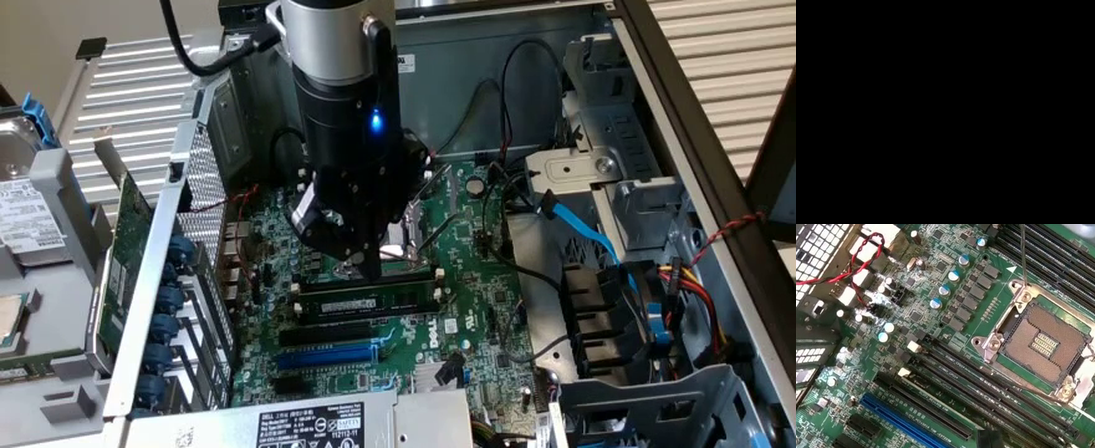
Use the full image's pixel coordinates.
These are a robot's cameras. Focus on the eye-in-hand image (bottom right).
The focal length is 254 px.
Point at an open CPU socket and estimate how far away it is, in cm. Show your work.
Position in the image: (1045, 341)
Endpoints: (1014, 325), (1074, 364)
Size in the image = √((1074 - 1014)² + (364 - 325)²) = 72 px
True size ≈ 5.9 cm
Distance from the camera = focal length × true size / size in the image = 254 × 5.9 / 72 = 20.8 cm
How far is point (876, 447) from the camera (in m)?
0.21
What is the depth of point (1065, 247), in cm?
20.5
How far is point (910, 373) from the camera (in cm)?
19.5
